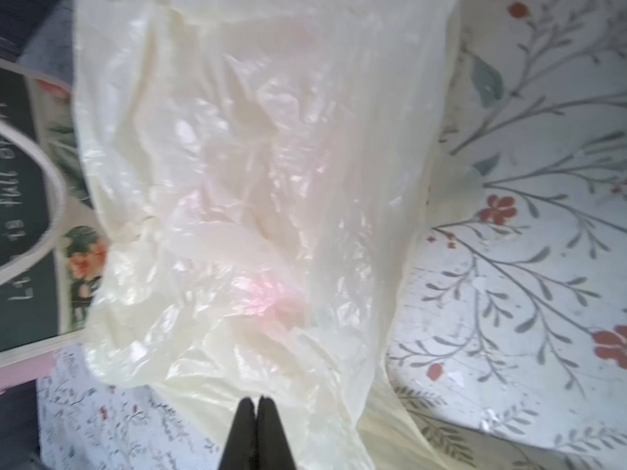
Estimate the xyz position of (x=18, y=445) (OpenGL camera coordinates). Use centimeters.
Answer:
(-55.0, -37.2, -47.9)

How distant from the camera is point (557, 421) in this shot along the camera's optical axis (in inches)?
6.96

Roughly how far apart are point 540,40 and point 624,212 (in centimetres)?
8.7

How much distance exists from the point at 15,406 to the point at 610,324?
802 millimetres

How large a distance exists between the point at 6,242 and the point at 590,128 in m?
0.413

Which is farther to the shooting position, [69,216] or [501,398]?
[69,216]

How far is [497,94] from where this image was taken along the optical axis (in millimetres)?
187

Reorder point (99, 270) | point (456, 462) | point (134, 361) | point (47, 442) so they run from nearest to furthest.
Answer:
1. point (456, 462)
2. point (134, 361)
3. point (99, 270)
4. point (47, 442)

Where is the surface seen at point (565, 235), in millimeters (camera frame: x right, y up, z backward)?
(120, -1, -176)

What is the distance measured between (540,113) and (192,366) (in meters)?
0.270

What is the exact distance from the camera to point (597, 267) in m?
0.171

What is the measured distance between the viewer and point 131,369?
226mm

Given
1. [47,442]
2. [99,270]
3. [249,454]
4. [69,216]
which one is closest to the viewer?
[249,454]

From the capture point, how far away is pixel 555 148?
0.177 m

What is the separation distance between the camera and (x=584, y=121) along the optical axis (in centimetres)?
17.3

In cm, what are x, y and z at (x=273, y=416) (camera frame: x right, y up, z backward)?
(-1.1, -4.5, -8.0)

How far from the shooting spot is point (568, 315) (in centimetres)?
17.5

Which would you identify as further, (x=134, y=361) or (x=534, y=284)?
(x=134, y=361)

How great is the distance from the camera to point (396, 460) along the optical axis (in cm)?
19.8

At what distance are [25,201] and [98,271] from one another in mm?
95

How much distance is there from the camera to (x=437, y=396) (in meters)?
0.199

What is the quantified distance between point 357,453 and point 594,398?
0.391 ft

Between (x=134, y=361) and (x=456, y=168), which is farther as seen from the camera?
(x=134, y=361)
